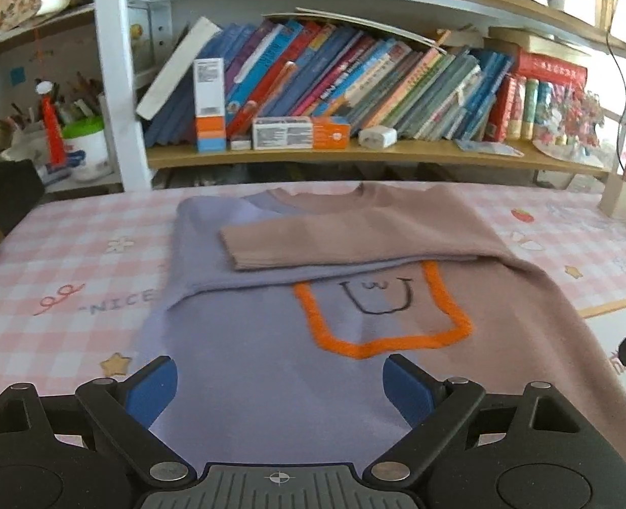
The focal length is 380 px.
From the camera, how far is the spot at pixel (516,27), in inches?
21 in

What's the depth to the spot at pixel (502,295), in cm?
32 cm

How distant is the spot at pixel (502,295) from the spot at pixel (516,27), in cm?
55 cm

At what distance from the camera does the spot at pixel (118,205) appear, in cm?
47 cm

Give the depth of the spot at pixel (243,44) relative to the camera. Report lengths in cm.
51 cm

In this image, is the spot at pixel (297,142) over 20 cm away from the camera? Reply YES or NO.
YES

